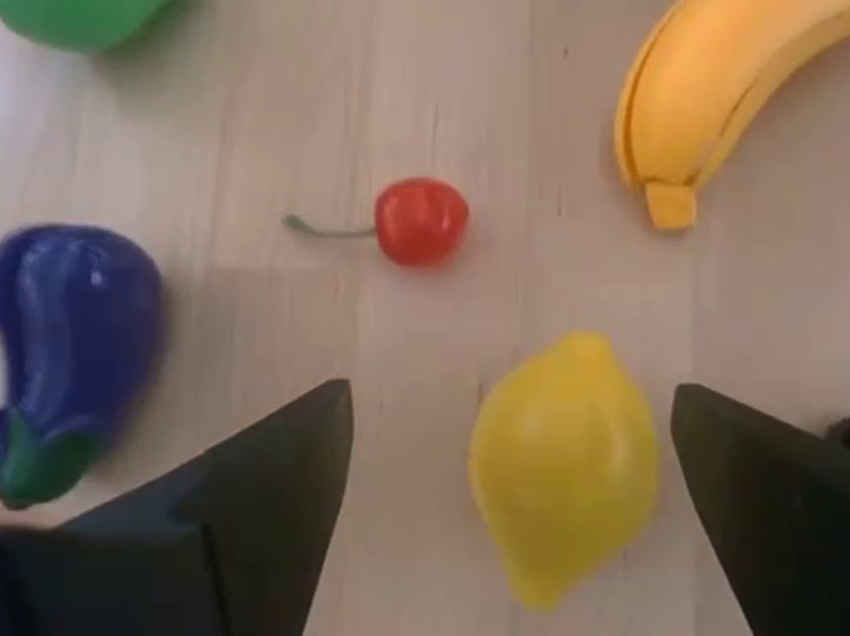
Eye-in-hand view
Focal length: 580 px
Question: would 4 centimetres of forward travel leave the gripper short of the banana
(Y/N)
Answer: Y.

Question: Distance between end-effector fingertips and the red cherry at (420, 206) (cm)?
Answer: Close to 6.6 centimetres.

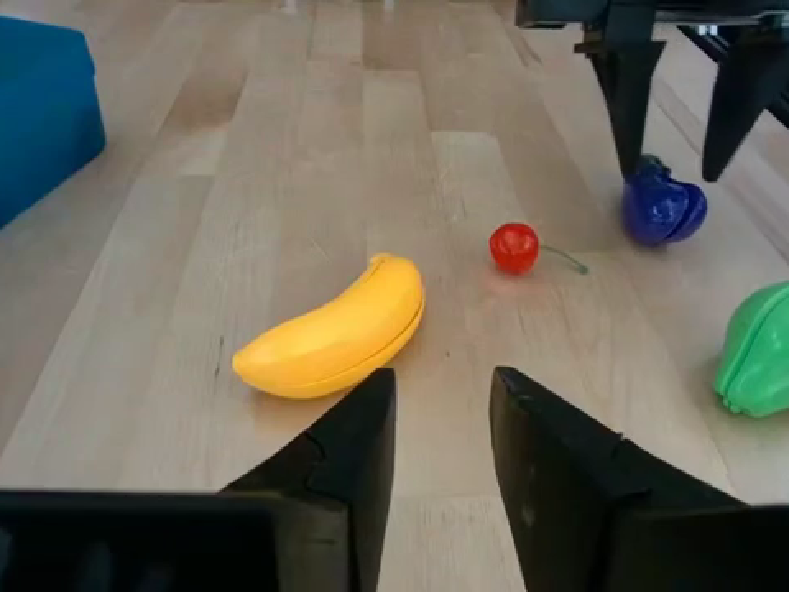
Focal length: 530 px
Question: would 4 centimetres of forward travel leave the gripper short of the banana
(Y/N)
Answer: Y.

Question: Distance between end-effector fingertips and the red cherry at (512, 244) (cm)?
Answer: Close to 17.3 centimetres.

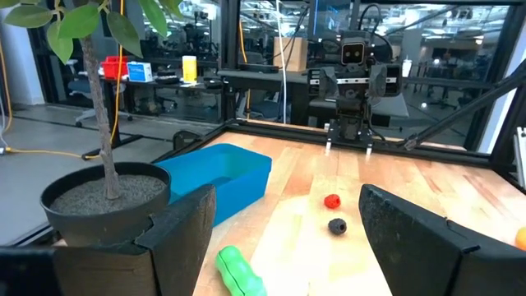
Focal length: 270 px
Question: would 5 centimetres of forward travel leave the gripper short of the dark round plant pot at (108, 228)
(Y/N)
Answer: Y.

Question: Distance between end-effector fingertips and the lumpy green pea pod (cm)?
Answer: Close to 18.9 centimetres.

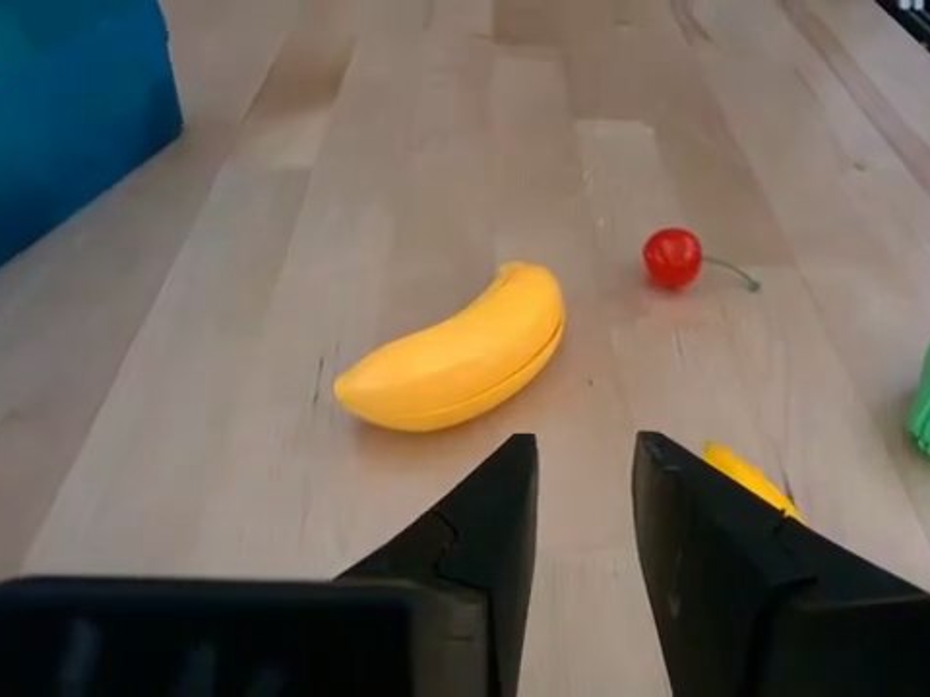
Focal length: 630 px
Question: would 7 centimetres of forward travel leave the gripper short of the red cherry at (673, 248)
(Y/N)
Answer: Y.

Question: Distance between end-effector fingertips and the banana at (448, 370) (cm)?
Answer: Close to 10.2 centimetres.

